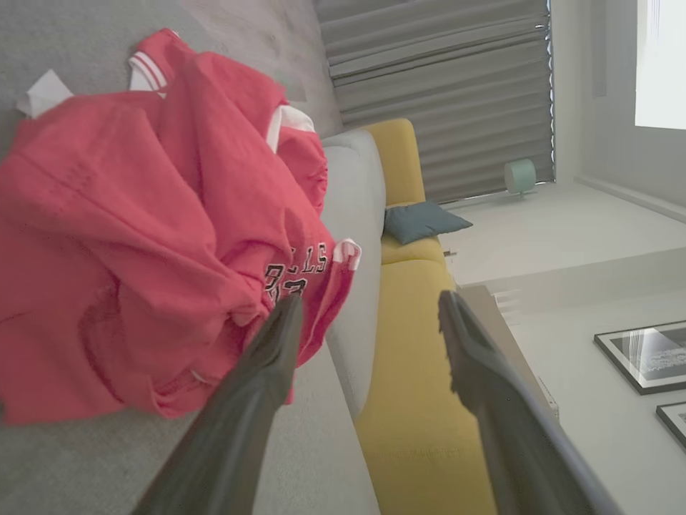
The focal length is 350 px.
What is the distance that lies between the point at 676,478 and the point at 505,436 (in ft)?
5.280

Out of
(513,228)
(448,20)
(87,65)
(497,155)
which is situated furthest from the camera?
(497,155)

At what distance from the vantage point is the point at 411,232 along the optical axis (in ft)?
6.426

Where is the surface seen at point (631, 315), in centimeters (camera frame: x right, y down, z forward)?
(161.9, 32.1, 180.7)

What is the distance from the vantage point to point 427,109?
11.416 ft

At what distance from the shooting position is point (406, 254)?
1842 mm

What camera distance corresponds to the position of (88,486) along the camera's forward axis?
15.1 cm

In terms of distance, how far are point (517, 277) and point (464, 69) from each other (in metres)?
2.337

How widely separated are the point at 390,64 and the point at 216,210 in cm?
367.4

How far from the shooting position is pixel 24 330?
0.400 feet

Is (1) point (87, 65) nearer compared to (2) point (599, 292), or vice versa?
(1) point (87, 65)

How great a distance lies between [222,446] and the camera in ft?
0.208

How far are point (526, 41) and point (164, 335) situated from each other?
4.067 meters

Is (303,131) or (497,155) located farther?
(497,155)

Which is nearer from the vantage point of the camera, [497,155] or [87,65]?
[87,65]

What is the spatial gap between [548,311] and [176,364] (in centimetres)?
230.9

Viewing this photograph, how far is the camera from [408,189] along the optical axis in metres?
2.889

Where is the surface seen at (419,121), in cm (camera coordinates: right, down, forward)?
(76.9, -137.2, 352.9)

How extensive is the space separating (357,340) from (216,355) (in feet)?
2.128

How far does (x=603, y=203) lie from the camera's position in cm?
269.8

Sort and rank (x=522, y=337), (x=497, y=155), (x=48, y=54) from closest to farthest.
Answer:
(x=48, y=54) < (x=522, y=337) < (x=497, y=155)

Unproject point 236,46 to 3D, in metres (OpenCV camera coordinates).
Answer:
(-0.394, -0.779, 1.339)

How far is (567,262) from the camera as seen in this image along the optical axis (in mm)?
1976
